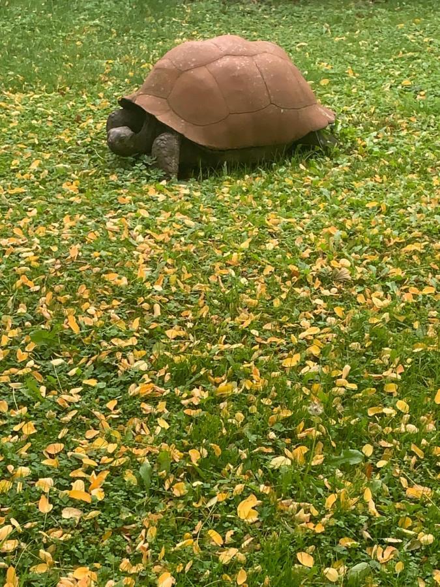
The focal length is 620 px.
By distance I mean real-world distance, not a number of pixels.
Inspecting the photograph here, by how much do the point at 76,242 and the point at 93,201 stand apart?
0.74 metres

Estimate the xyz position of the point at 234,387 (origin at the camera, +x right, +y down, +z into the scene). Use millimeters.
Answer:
(76, 497, 3289)

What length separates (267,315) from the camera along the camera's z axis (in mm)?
3850

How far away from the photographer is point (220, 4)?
41.1 ft

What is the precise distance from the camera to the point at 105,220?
15.8 ft

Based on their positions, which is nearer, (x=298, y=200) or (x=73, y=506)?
(x=73, y=506)

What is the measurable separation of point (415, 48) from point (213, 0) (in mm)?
4957

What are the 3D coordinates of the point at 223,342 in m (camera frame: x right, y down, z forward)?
(0.02, 0.28, 3.61)

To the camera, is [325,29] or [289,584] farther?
[325,29]

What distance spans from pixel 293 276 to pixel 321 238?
572 millimetres

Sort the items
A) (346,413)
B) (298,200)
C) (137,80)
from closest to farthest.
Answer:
(346,413)
(298,200)
(137,80)

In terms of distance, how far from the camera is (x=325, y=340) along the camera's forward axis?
11.9 ft

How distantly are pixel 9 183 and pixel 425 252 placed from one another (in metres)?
3.48

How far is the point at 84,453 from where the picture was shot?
9.41ft

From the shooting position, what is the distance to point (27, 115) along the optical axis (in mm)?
6930

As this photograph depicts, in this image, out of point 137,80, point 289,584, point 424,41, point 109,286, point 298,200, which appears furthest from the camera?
point 424,41

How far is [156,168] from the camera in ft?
18.7

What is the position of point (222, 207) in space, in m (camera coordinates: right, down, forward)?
(0.02, -0.70, 5.08)

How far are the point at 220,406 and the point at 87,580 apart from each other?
109 cm

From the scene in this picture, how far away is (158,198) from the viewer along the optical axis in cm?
520

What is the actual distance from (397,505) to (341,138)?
452 centimetres

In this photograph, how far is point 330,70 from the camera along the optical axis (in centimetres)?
852

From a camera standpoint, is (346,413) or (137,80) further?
(137,80)
